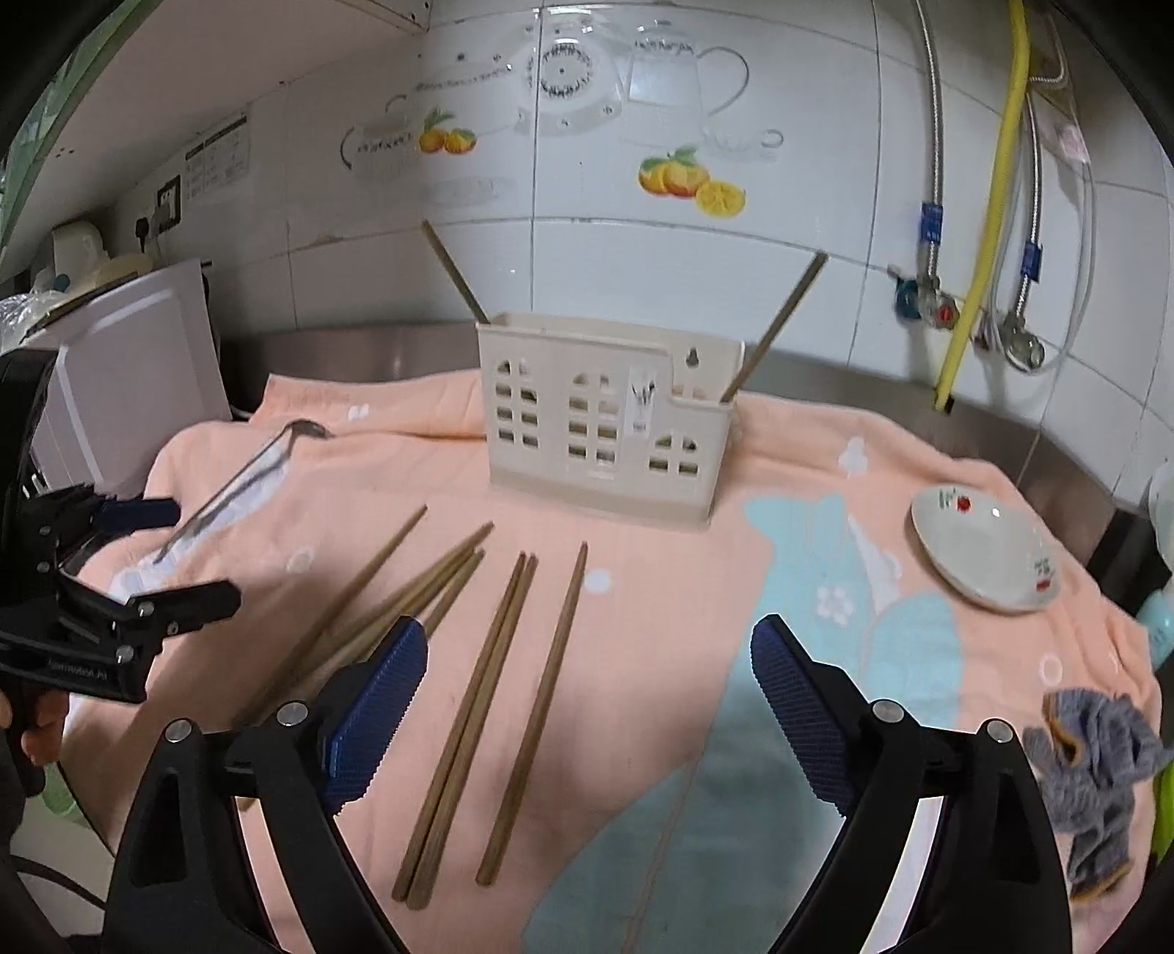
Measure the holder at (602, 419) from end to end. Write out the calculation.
Physical span: about 18.9 cm
Edge pixels: (482, 397), (730, 436)
Span in pixels = sqrt((730 - 482)^2 + (436 - 397)^2) = 251 px
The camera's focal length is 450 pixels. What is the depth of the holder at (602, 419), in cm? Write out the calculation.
Distance = focal length * physical span / span in pixels = 450 * 18.9 / 251 = 33.9 cm
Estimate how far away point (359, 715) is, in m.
0.072
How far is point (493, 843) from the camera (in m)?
0.156
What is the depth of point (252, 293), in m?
0.451
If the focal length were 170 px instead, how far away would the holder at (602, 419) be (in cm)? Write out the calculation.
Distance = focal length * physical span / span in pixels = 170 * 18.9 / 251 = 12.8 cm
